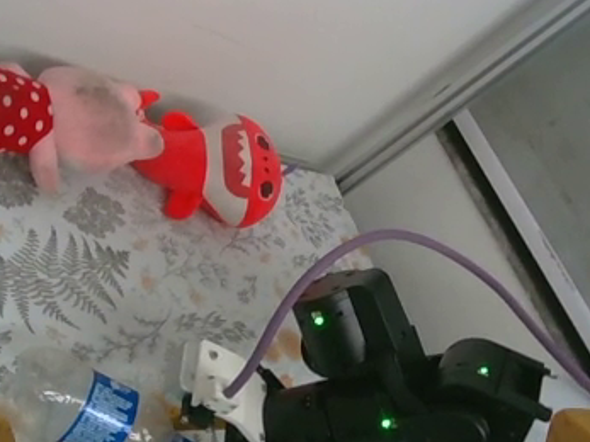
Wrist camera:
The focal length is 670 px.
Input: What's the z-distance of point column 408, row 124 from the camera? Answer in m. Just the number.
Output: 1.039
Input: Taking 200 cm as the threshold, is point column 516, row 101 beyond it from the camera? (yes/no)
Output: No
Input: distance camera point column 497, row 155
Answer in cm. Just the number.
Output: 101.8
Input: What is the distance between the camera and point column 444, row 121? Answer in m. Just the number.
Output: 1.034
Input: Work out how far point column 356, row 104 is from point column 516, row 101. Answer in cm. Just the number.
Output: 23.8
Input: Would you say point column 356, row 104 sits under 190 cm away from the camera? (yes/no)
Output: Yes
